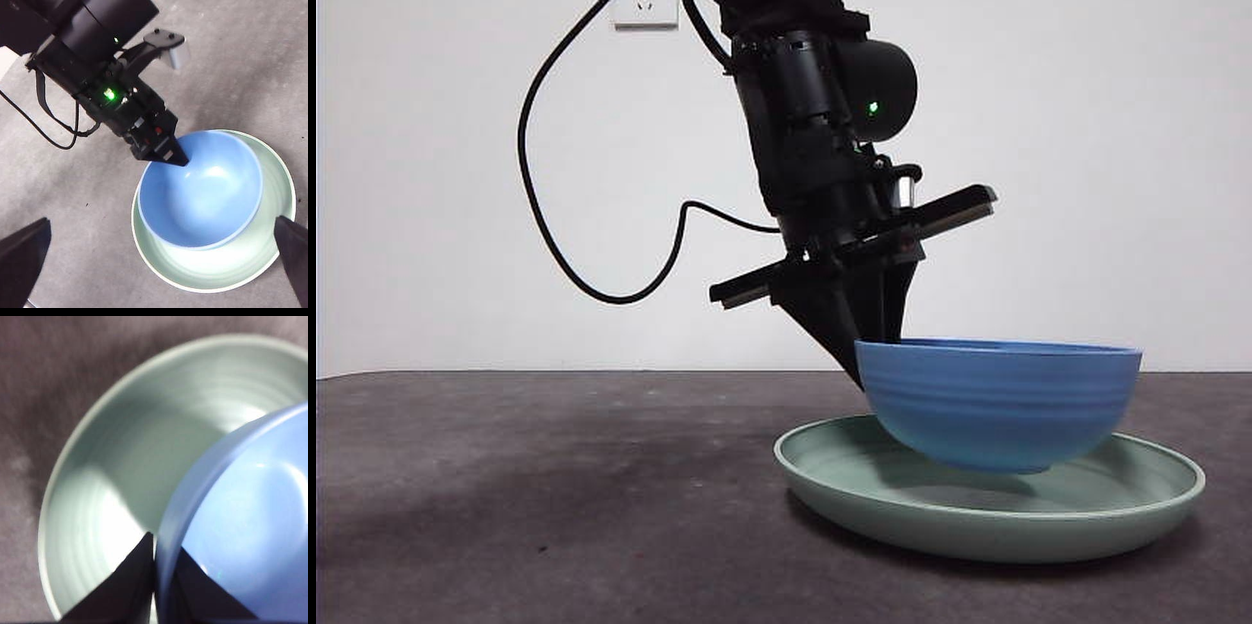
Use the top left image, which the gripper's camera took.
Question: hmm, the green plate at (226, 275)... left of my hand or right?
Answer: The answer is right.

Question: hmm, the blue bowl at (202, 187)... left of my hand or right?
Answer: The answer is right.

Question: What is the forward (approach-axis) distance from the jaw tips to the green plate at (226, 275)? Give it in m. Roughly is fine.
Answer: Close to 0.16 m.

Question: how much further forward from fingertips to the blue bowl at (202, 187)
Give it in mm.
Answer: Approx. 229 mm.

